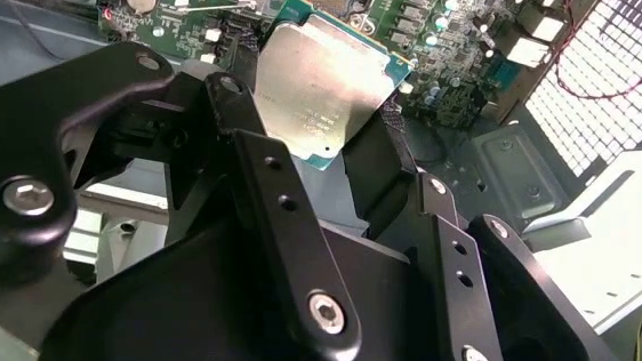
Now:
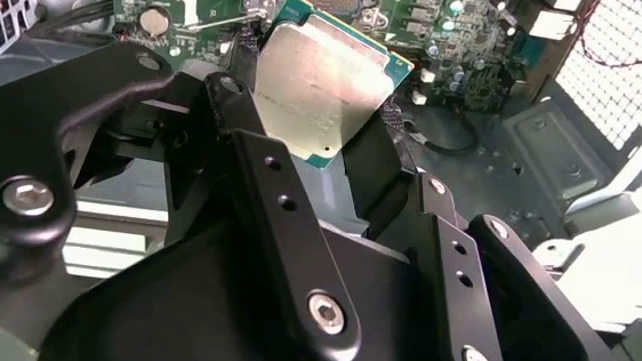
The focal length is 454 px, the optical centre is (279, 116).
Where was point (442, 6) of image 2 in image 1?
[428, 20]
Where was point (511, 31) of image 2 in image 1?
[489, 53]
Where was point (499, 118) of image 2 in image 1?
[468, 135]
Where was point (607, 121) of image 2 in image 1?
[569, 149]
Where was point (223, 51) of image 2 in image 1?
[209, 38]
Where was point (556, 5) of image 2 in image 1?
[535, 33]
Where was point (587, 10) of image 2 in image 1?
[563, 43]
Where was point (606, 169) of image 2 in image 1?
[563, 194]
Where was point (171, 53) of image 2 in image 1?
[155, 33]
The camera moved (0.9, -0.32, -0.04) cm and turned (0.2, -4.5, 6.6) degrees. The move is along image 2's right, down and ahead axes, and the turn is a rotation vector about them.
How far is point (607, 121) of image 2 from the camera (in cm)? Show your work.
In image 1: (569, 149)
Lens distortion: small
Corrected for the turn = (569, 149) rotated by (-0.2, 4.5, -6.6) degrees = (624, 115)
Shift in x = 624 - 607 = 17 px
Pixels from centre = 624 - 279 = 345 px
Depth = (focal length · move right - pixels from centre · move ahead) / shift = (454 · 0.9 - 345 · (-0.04)) / 17 = (408.6 - (-13.8)) / 17 = 422.4 / 17 = 24.8 cm
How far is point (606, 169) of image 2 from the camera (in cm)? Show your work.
In image 1: (563, 194)
Lens distortion: small
Corrected for the turn = (563, 194) rotated by (-0.2, 4.5, -6.6) degrees = (623, 163)
Shift in x = 623 - 606 = 17 px
Pixels from centre = 623 - 279 = 344 px
Depth = (focal length · move right - pixels from centre · move ahead) / shift = (454 · 0.9 - 344 · (-0.04)) / 17 = (408.6 - (-13.76)) / 17 = 422.36 / 17 = 24.8 cm
